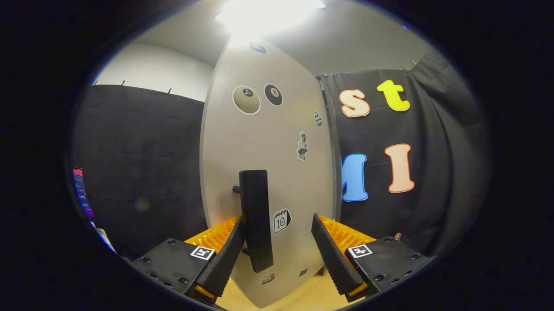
Can you tell if point (x=202, y=248) is more than 3 centimeters away from the camera?
a: No b: Yes
=> b
Can you tell if point (x=223, y=232) is more than 30 centimeters away from the camera?
a: Yes b: No
=> b
Can you tell if point (x=194, y=69) is more than 64 centimeters away from the camera?
a: Yes b: No
=> a
Can you tell if point (x=175, y=192) is more than 200 centimeters away from the camera?
a: No b: Yes
=> a
Can you tell if point (x=194, y=79) is more than 300 centimeters away from the camera?
a: Yes b: No
=> b
